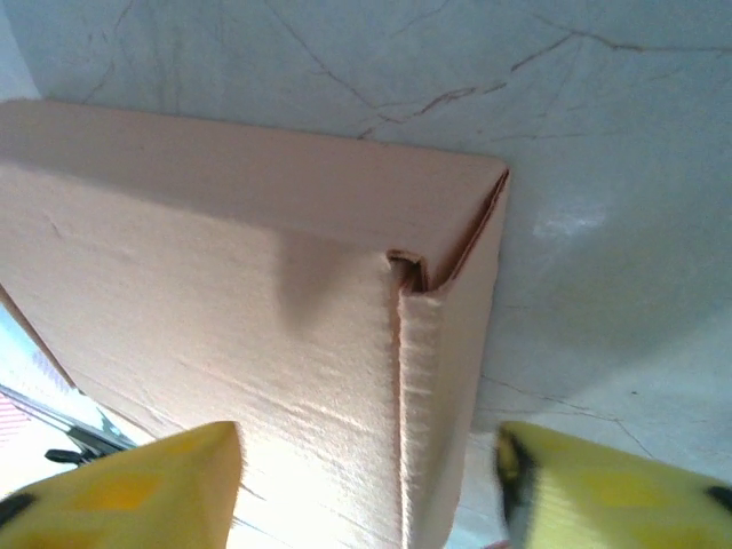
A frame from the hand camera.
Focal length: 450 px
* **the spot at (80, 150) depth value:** 100 mm
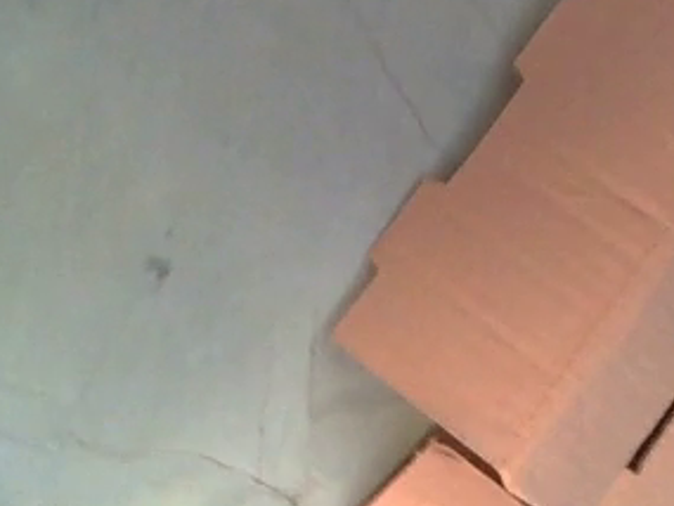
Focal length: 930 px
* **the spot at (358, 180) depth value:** 167 mm
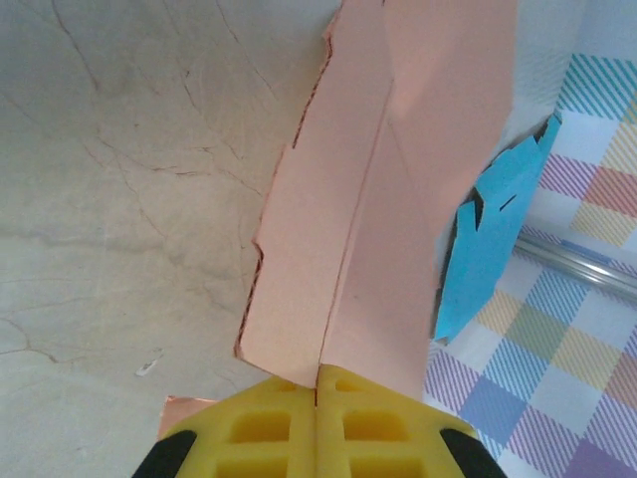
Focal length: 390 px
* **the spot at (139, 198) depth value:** 119 mm
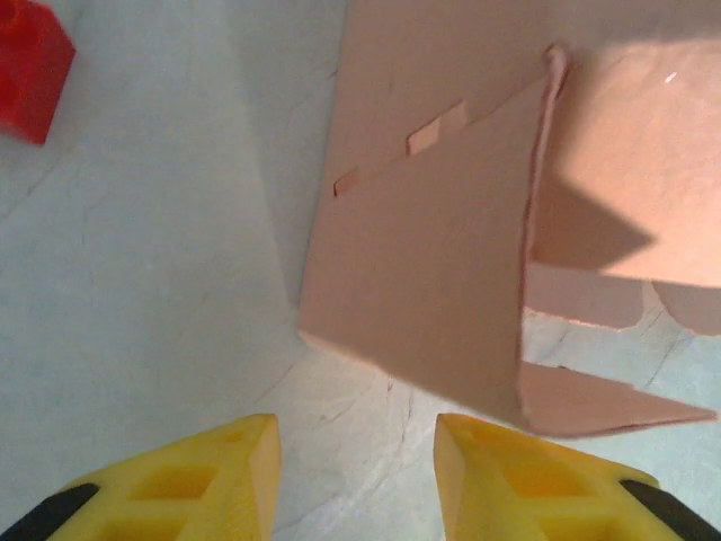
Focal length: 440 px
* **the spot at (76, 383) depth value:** 125 mm
